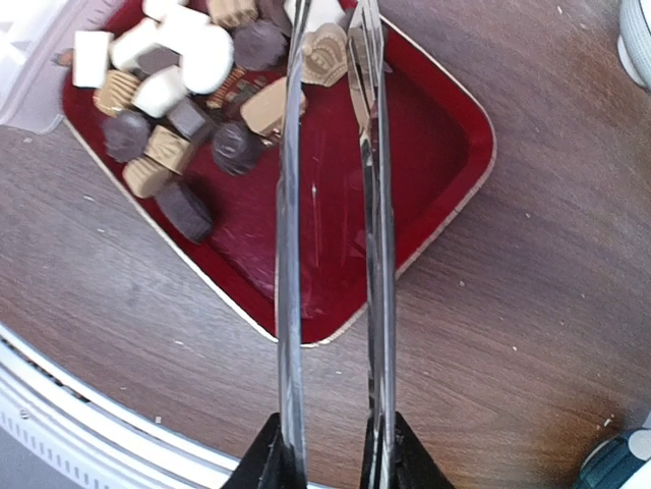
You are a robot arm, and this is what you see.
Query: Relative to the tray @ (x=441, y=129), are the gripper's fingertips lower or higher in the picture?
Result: Lower.
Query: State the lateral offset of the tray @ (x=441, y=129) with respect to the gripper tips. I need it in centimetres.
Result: 6.2 centimetres to the right.
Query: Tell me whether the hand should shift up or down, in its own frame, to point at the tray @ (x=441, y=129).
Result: Up.
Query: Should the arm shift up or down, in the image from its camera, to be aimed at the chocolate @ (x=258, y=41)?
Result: Up.
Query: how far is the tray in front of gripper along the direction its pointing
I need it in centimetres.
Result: 13.2 centimetres.
